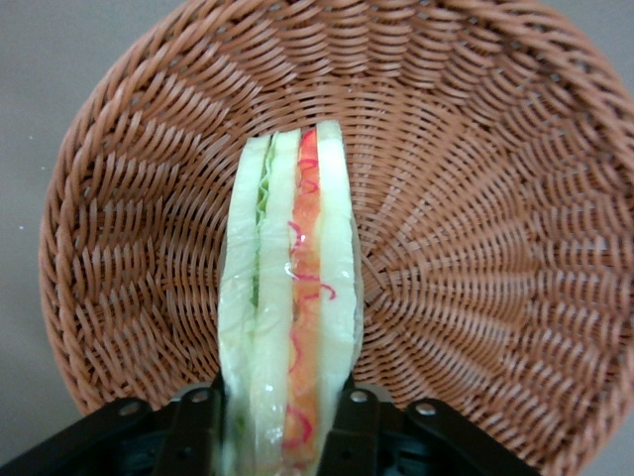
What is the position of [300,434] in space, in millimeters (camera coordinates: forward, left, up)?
(118, 6, -59)

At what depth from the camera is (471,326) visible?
0.223 meters

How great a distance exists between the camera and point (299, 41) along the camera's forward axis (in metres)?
0.175

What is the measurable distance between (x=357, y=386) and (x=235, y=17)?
0.150 metres

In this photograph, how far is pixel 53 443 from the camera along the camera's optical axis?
0.315ft

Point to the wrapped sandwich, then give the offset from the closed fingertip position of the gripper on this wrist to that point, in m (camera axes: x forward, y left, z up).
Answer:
(293,327), offset (-0.033, -0.003, 0.024)

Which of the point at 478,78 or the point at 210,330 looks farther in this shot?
the point at 210,330

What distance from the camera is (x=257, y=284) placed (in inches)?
5.42

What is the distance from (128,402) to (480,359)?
0.633ft

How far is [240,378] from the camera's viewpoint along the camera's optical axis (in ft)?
0.410

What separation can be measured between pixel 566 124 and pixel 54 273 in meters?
0.245

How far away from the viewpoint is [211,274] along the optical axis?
0.218m

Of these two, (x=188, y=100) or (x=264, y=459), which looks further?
(x=188, y=100)

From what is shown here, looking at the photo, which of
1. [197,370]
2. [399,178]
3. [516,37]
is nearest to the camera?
[516,37]

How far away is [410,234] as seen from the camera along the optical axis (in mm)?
214

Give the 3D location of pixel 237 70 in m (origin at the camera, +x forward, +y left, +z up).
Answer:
(0.182, 0.039, 0.082)

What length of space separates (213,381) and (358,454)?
0.063 m

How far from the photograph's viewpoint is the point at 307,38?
0.574ft

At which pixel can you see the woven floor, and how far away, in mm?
[475, 257], 215 mm
